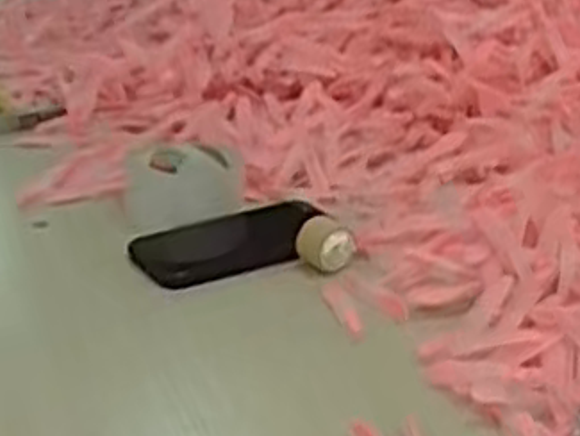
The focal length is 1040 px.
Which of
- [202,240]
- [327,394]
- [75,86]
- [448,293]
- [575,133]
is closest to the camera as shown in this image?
[327,394]

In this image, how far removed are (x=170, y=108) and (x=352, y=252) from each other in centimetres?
34.7

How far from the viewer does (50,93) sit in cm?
106.0

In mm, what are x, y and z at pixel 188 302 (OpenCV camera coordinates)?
(-69, 58, 713)

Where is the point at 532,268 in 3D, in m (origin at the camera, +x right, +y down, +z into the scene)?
(0.157, 0.033, 0.660)

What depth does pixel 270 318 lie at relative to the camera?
687 millimetres

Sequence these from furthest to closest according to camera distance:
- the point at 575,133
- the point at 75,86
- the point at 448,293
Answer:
the point at 75,86, the point at 575,133, the point at 448,293

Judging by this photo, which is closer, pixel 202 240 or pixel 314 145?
pixel 202 240

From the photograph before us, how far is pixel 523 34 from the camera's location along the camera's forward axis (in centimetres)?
99.8

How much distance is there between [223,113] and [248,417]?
18.80 inches

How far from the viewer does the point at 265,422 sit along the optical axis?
1.874 feet

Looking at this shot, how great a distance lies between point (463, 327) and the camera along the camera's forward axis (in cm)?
63.2

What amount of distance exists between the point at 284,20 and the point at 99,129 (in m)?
0.230

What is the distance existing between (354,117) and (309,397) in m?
0.450

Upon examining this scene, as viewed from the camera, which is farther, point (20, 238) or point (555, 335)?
point (20, 238)

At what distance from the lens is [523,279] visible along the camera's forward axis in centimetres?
64.9

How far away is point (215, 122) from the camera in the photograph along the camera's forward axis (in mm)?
989

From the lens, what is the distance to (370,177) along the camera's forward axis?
89.6 cm

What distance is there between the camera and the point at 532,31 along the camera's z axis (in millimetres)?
999

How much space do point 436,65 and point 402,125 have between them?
0.277 ft

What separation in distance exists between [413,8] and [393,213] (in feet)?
1.021

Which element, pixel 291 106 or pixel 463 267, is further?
pixel 291 106

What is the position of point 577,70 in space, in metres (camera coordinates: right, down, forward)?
(0.272, -0.140, 0.963)
